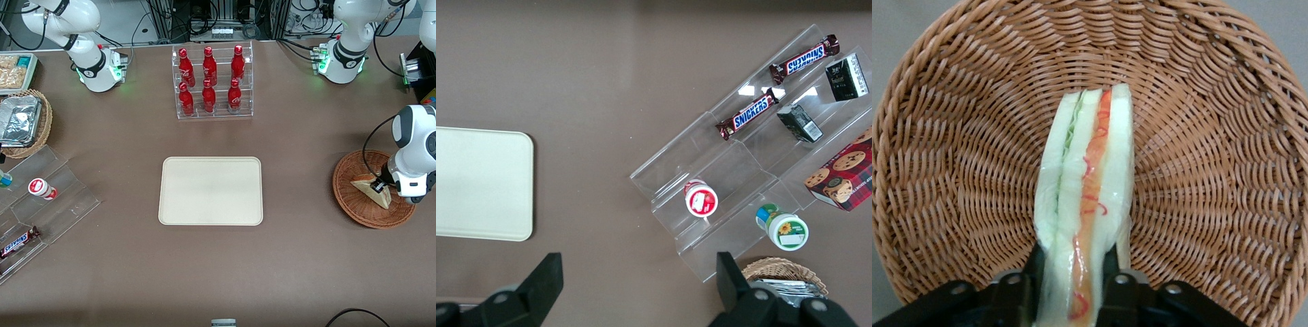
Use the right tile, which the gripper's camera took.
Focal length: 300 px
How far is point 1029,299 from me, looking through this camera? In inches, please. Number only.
4.7

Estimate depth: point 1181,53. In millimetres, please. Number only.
189

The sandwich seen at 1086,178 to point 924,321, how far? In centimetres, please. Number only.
8.7

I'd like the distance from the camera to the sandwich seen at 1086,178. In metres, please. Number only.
0.154

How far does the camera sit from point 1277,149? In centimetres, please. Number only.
17.9

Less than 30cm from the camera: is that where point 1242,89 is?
Yes

